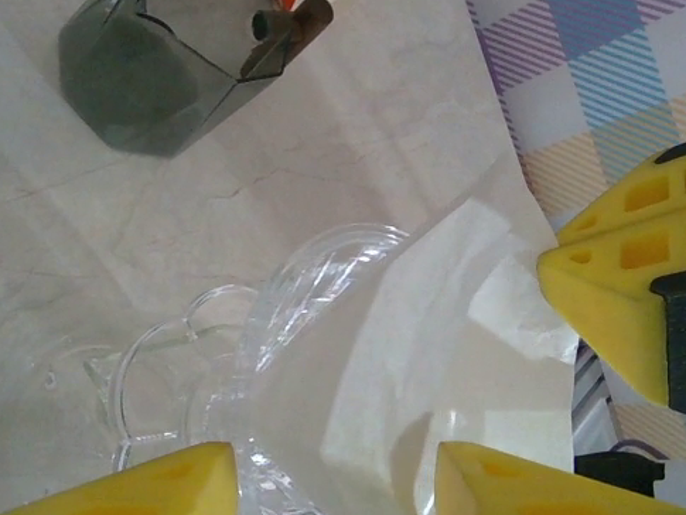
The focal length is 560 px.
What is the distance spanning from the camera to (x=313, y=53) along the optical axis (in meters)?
0.451

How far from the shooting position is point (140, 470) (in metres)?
0.077

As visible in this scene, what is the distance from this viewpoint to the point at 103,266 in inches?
11.27

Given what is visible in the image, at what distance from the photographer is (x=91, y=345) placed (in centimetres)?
27.3

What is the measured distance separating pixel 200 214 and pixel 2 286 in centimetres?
11.9

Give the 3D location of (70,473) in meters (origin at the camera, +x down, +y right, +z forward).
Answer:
(0.100, -0.127, 0.252)

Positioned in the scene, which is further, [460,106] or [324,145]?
[460,106]

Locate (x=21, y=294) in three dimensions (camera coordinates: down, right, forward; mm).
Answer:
(18, -150, 255)

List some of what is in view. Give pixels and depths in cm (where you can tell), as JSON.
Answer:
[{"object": "clear glass dripper", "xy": [205, 394]}, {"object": "white paper coffee filter", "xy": [453, 372]}, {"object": "wooden handle", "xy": [307, 20], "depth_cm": 31.3}]

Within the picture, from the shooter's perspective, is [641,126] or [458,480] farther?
[641,126]

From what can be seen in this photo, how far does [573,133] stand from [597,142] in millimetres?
31

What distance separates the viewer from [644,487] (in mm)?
381

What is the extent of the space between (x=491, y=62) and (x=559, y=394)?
678 millimetres

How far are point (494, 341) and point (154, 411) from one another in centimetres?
21.2

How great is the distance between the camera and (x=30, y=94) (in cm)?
27.9

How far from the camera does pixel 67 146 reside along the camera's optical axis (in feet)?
0.940

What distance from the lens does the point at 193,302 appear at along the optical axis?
319 millimetres
